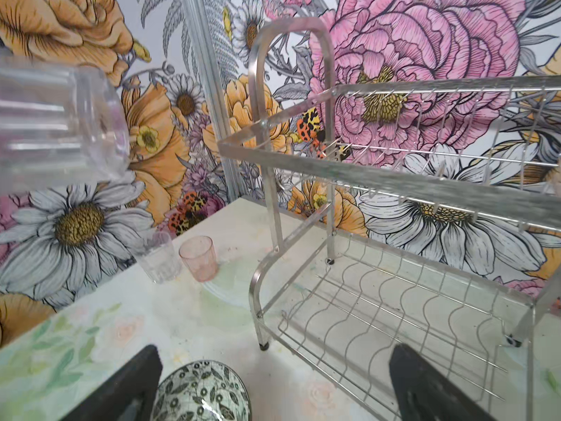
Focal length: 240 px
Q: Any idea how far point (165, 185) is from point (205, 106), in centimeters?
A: 25.5 centimeters
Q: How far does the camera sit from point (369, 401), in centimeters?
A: 31.5 centimeters
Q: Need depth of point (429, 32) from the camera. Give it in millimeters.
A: 377 millimeters
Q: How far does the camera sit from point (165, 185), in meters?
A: 0.691 meters
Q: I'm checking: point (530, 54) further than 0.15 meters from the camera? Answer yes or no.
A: yes
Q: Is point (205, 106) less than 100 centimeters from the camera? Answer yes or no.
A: yes
